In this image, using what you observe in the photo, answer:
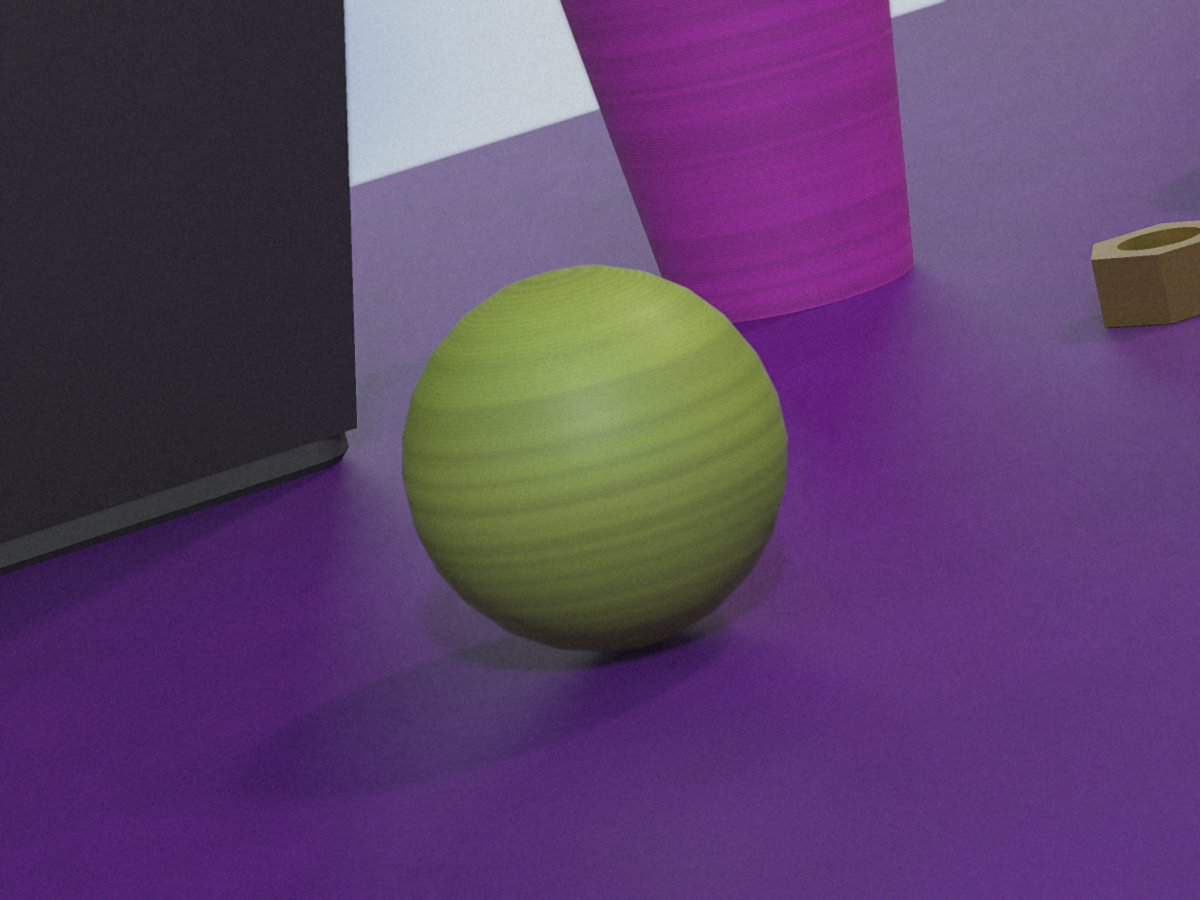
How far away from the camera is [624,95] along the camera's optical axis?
691 mm

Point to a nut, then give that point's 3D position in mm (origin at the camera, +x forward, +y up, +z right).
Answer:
(1149,275), at (597, 32, 102)

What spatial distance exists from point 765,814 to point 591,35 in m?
0.328

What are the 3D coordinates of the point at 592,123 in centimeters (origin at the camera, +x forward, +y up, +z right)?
(110.5, 11.2, -0.3)

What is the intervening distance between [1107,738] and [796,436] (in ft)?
0.648

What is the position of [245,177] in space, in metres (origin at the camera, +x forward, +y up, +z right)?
(0.595, 0.050, -0.066)

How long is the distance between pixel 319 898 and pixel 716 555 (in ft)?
0.280

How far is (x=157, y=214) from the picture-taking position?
59.0cm

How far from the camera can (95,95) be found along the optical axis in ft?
1.858

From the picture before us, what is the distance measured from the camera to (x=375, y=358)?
76.1 cm

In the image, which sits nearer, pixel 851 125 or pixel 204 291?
pixel 204 291

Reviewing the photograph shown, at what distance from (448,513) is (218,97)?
15.2 centimetres

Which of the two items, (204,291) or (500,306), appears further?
(204,291)

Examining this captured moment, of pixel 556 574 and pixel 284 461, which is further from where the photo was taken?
pixel 284 461

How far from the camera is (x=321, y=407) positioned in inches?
25.28

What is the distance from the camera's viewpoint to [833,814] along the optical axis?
1.268ft

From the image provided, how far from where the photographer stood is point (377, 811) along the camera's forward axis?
1.407 ft

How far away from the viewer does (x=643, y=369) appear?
0.448m
